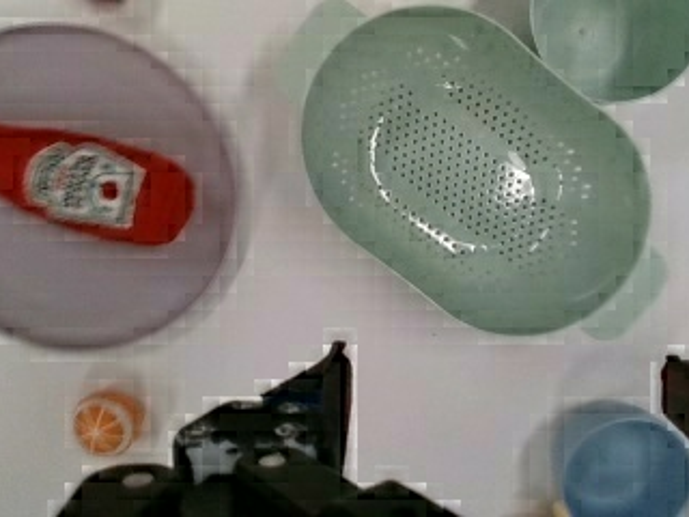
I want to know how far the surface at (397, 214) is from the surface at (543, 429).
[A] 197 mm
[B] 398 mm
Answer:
[A] 197 mm
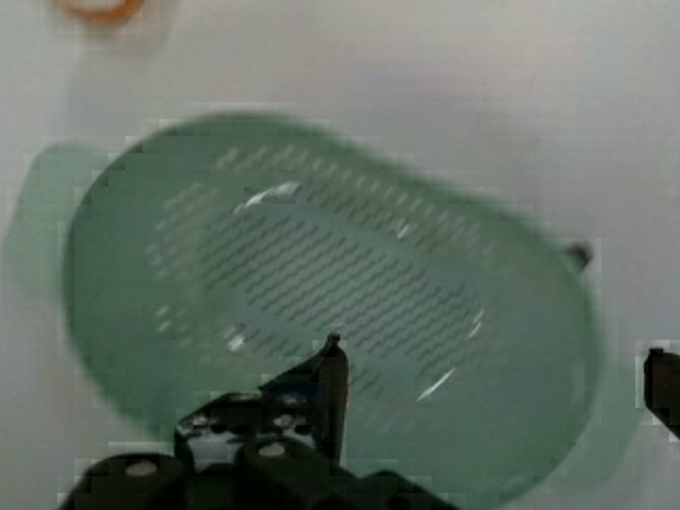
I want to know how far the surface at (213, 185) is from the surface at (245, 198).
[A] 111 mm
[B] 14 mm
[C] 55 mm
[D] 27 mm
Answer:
[B] 14 mm
